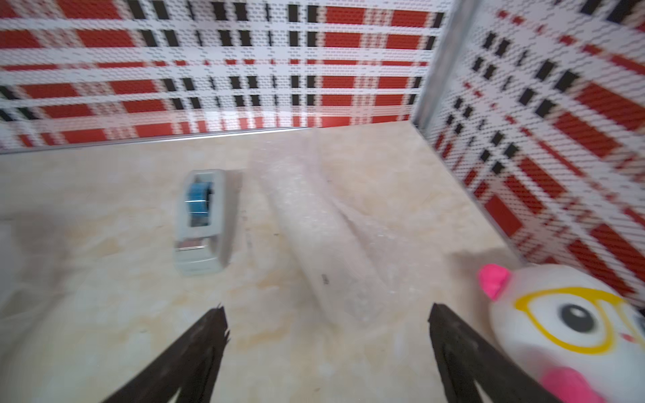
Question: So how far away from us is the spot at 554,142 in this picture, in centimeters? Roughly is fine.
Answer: 30 centimeters

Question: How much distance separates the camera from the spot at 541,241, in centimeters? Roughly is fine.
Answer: 33 centimeters

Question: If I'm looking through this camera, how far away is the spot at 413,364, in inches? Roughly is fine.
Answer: 9 inches

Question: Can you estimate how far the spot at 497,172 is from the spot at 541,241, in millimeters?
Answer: 113 millimeters

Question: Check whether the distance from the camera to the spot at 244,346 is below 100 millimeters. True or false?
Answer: False

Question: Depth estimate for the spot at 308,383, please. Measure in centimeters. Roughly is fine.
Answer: 21 centimeters

